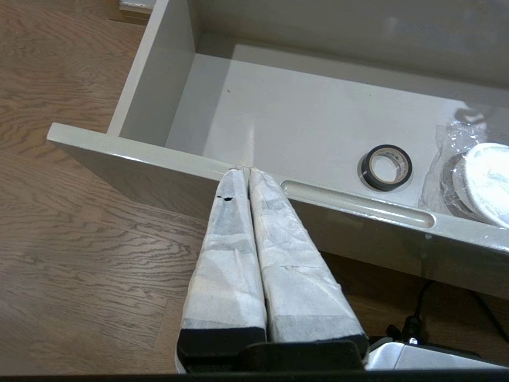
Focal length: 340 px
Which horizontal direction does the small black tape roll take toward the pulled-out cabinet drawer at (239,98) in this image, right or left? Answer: left
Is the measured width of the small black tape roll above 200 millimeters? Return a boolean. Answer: false
